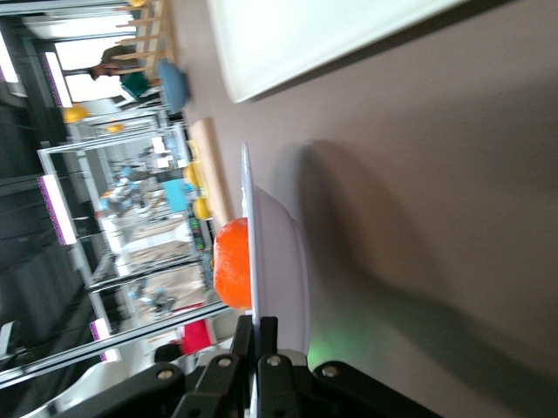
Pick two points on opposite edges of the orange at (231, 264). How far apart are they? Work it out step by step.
Actual span ≈ 5.9 cm
Opposite edges: (229, 222), (233, 306)
Apparent span = √((233 − 229)² + (306 − 222)²) = 84 px
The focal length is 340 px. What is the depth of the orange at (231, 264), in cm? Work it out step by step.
Depth = focal length × actual span ÷ apparent span = 340 × 5.9 ÷ 84 = 23.9 cm
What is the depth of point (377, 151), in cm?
16.4
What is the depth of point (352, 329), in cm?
24.0
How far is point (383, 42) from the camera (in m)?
0.139
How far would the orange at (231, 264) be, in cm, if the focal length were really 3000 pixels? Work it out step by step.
Depth = focal length × actual span ÷ apparent span = 3000 × 5.9 ÷ 84 = 210.7 cm
